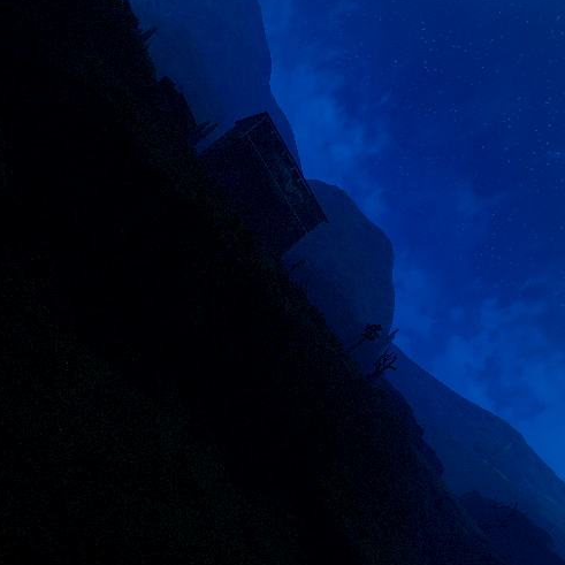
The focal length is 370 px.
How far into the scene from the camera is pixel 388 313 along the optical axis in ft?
247

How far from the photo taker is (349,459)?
16841 mm

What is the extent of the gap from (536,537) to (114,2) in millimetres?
51861

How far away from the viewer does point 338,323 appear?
47.1 m

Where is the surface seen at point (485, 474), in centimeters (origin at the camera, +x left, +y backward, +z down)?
(-3267, -6068, 3131)

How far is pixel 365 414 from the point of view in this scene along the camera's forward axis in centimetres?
1939

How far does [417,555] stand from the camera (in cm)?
1865

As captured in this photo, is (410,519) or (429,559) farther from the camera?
(429,559)

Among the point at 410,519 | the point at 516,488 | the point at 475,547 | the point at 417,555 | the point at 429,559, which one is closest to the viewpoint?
the point at 417,555

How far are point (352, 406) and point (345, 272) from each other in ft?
149

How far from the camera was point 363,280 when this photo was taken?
2539 inches

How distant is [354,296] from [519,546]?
35.6m

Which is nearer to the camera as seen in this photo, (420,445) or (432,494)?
(432,494)

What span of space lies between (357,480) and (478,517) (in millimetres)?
32806

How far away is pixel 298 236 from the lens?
3332 centimetres

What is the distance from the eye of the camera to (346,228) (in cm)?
7074

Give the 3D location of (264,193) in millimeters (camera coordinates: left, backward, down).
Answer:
(1591, -30930, -7225)

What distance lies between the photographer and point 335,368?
60.9 ft

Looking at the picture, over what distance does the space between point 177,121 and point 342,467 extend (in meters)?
21.2

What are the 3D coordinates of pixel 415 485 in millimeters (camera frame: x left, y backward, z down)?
(-8166, -22614, 12499)

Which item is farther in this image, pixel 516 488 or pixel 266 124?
pixel 516 488

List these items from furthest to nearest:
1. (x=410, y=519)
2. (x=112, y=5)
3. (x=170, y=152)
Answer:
1. (x=410, y=519)
2. (x=112, y=5)
3. (x=170, y=152)

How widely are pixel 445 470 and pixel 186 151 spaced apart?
2536 inches
